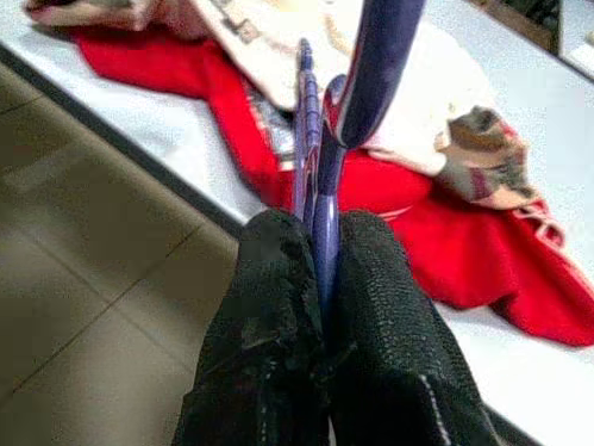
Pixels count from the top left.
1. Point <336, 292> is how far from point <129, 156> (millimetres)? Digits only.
249
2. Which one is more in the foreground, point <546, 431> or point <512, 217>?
point <546, 431>
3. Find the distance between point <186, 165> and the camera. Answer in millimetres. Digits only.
290
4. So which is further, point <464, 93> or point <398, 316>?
point <464, 93>
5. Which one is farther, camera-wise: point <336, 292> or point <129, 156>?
point <129, 156>
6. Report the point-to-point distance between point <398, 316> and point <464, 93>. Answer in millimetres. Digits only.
394
